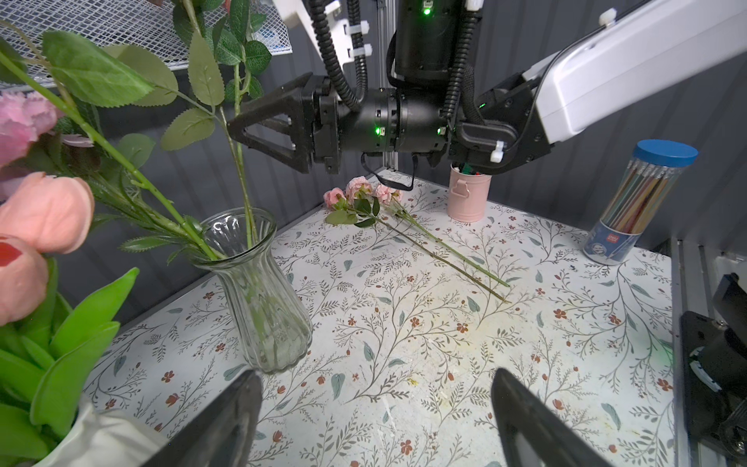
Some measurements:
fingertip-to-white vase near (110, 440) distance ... 24.5 cm
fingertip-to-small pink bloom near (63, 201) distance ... 18.8 cm
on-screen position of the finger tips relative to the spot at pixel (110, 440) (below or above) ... above
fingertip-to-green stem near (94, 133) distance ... 23.3 cm
